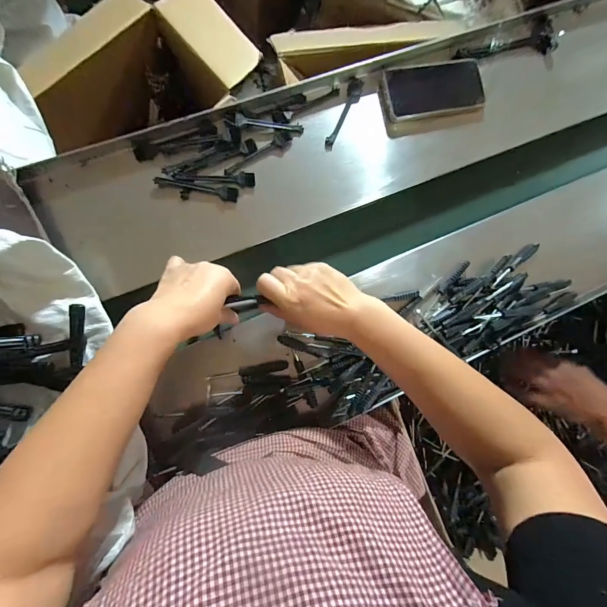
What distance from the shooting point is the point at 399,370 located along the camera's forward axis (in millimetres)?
373

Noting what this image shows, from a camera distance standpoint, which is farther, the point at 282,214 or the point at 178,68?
the point at 178,68

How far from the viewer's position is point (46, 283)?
405 mm

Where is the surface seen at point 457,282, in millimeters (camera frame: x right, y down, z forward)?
(234, -31, 508)

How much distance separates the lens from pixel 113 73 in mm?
773

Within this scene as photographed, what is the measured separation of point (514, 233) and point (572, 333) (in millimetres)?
426

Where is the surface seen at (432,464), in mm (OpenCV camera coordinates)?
(233, 292, 604)

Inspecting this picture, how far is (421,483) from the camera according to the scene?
1.638 feet

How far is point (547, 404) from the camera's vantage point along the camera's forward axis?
570 mm

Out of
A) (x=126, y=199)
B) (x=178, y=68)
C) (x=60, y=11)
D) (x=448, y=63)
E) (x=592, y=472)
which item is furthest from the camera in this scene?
(x=60, y=11)

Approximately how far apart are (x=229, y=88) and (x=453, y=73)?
1.570 feet

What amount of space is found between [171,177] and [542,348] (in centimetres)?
73.5

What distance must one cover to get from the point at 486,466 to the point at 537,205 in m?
0.85

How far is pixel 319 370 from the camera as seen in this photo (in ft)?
1.56

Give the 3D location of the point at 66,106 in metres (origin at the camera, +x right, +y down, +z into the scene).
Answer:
(-0.500, -0.414, 0.713)

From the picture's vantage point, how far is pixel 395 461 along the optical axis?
1.627 ft

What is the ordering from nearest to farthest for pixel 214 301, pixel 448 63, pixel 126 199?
1. pixel 214 301
2. pixel 126 199
3. pixel 448 63

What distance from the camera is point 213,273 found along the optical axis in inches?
15.17

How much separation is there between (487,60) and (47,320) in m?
0.73

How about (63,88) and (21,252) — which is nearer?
(21,252)

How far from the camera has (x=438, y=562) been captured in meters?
0.21

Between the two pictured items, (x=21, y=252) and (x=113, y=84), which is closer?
(x=21, y=252)

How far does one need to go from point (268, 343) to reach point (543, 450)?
33.1 cm
